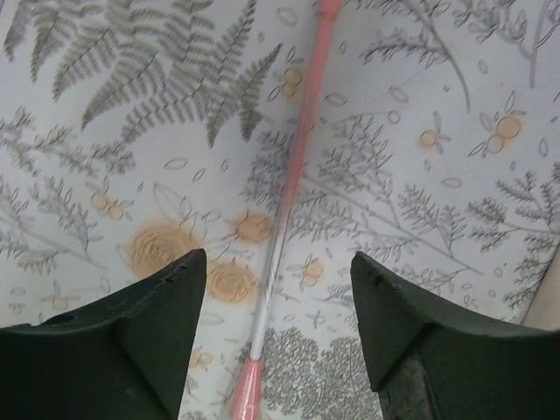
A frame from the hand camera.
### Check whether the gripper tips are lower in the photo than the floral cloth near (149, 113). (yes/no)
Yes

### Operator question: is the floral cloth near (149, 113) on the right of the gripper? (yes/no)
No

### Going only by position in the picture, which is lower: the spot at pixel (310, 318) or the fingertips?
The spot at pixel (310, 318)

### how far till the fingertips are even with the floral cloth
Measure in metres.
0.070

